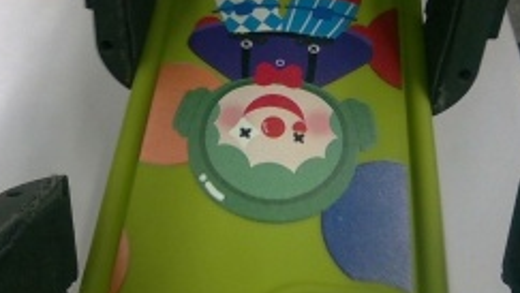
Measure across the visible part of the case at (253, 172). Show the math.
True span ≈ 7.2 cm
Endpoints: (112, 172), (435, 172)
Apparent span = 435 − 112 = 323 px
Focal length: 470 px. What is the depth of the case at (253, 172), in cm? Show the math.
Depth = focal length × true span ÷ apparent span = 470 × 7.2 ÷ 323 = 10.5 cm
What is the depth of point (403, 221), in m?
0.097
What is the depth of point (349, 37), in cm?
11.9
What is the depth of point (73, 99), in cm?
20.7
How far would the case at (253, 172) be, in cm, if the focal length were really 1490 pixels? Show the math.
Depth = focal length × true span ÷ apparent span = 1490 × 7.2 ÷ 323 = 33.2 cm
